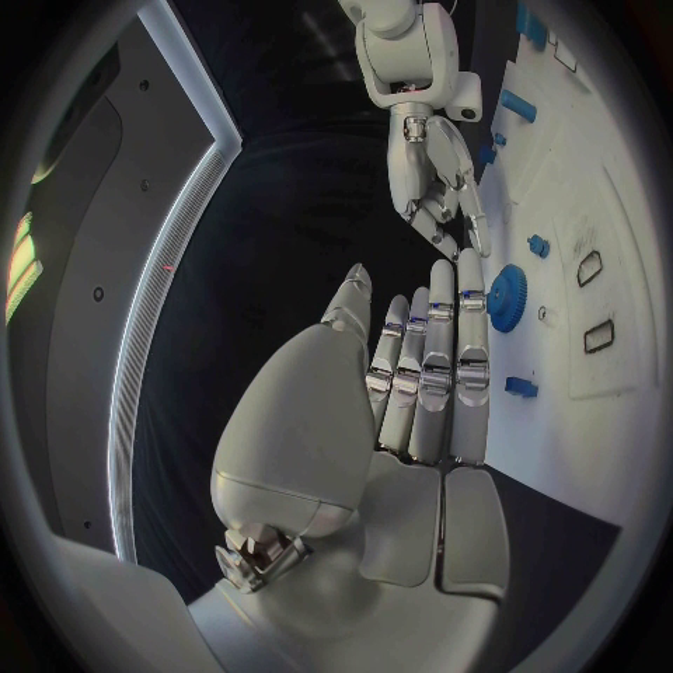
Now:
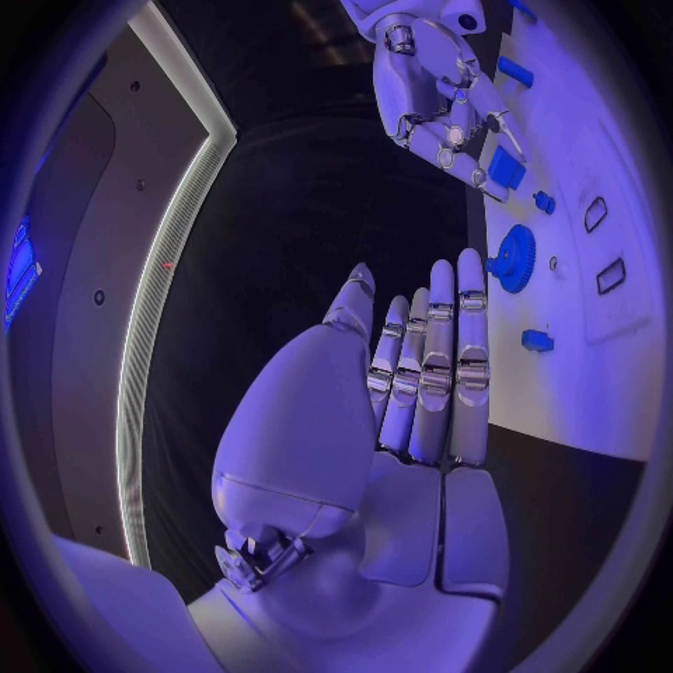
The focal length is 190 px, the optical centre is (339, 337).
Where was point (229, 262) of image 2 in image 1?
[228, 271]
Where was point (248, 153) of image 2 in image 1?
[253, 162]
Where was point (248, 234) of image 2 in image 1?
[248, 244]
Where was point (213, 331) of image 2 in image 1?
[210, 338]
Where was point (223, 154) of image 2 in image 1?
[228, 162]
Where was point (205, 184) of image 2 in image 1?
[209, 189]
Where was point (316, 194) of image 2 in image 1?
[316, 209]
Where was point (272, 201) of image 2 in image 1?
[273, 213]
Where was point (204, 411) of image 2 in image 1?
[197, 416]
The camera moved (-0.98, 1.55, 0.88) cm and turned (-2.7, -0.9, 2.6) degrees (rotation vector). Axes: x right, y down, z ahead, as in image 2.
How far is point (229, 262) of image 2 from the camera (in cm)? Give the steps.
Match in image 1: (228, 271)
Lens distortion: too large to triangulate
Depth ≈ 80.6 cm
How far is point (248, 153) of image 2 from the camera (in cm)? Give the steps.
Match in image 1: (253, 162)
Lens distortion: too large to triangulate
Depth ≈ 97.8 cm
